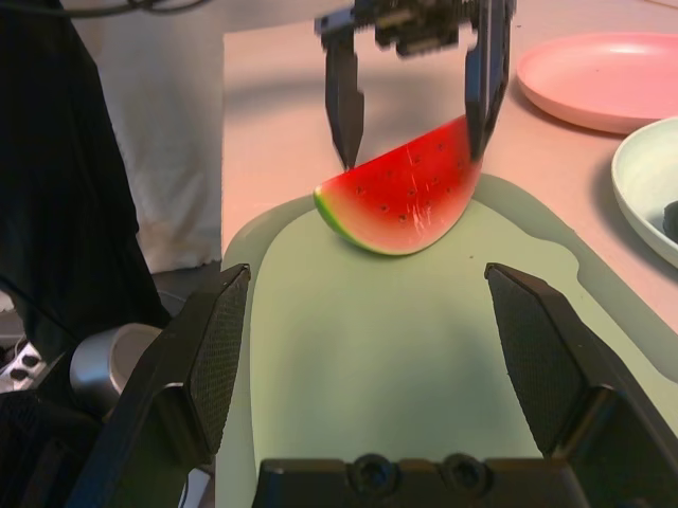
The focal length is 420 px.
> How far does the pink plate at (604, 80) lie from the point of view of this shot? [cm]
37.6 cm
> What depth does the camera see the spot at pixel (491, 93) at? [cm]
21.3 cm
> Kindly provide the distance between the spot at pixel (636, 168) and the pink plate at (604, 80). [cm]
15.0 cm
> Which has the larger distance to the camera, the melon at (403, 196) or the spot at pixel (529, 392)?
The melon at (403, 196)
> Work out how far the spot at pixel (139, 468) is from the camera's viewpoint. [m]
0.070 m
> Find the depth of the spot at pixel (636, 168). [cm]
27.5 cm
